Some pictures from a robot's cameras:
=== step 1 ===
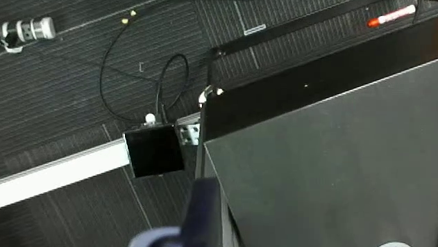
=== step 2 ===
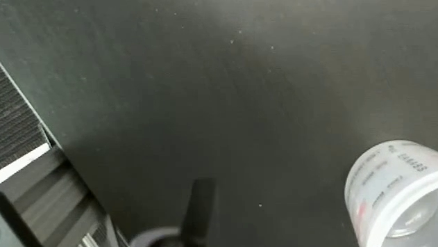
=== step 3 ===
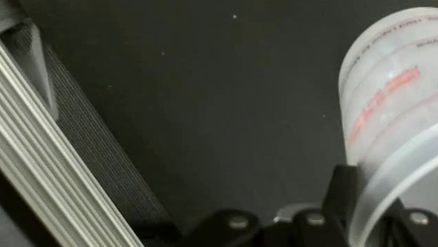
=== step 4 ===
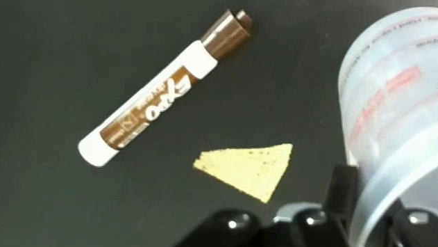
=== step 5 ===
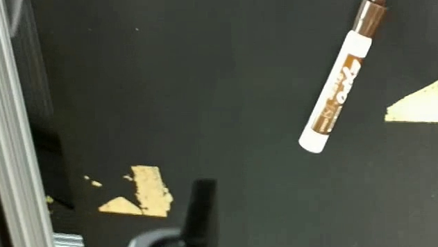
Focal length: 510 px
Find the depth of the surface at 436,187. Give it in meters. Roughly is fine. 0.4 m
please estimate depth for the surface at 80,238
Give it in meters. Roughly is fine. 0.5 m
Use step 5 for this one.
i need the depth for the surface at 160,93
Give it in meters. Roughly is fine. 0.4 m
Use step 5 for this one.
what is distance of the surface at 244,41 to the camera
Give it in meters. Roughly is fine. 0.4 m
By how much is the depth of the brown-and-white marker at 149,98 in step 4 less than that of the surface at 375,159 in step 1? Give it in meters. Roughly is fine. 0.3 m
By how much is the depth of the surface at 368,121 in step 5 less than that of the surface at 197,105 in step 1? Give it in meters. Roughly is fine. 0.9 m
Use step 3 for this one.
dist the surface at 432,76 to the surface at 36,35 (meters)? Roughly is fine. 0.2 m
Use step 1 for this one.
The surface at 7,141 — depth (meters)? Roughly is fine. 1.3 m
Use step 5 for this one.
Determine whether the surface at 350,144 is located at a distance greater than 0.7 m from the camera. no
